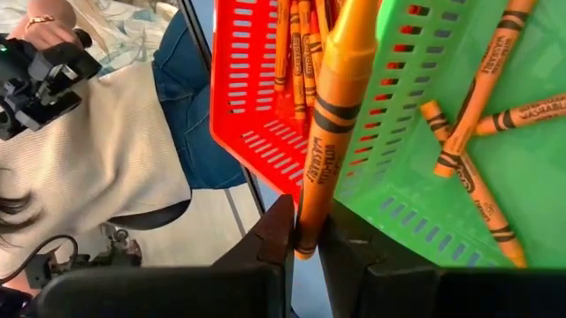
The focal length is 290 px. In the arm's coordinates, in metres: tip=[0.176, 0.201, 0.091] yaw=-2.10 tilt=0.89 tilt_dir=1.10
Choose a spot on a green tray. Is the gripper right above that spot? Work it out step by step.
Green tray: pixel (416, 189)
Spot straight below the gripper: (421, 153)
Offset right in the picture: about 0.001 m
Offset up in the picture: about -0.022 m
Picture right, in the arm's axes = (cos(yaw), sin(yaw)) = (cos(-2.10), sin(-2.10)) = (-0.505, -0.863)
Picture up, in the arm's axes = (-sin(yaw), cos(yaw)) = (0.863, -0.505)
Move = offset right * picture right + offset up * picture up = 0.001 * (-0.505, -0.863) + (-0.022) * (0.863, -0.505) = (-0.019, 0.010) m
Target = tip + move = (0.176, 0.201) + (-0.019, 0.010) = (0.157, 0.211) m
Length of the move = sqrt((-0.019)^2 + 0.010^2) = 0.021 m
Lined up (within 0.02 m)? 0.021 >= 0.02, so no
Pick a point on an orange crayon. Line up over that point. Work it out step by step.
Orange crayon: pixel (521, 113)
Spot straight below the gripper: (421, 153)
Offset right in the picture: about 0.039 m
Offset up in the picture: about 0.031 m
Picture right, in the arm's axes = (cos(yaw), sin(yaw)) = (cos(-2.10), sin(-2.10)) = (-0.505, -0.863)
Picture up, in the arm's axes = (-sin(yaw), cos(yaw)) = (0.863, -0.505)
Move = offset right * picture right + offset up * picture up = 0.039 * (-0.505, -0.863) + 0.031 * (0.863, -0.505) = (0.007, -0.049) m
Target = tip + move = (0.176, 0.201) + (0.007, -0.049) = (0.183, 0.152) m
Length of the move = sqrt(0.007^2 + (-0.049)^2) = 0.049 m
Already lined up (within 0.02 m)? 0.049 >= 0.02, so no
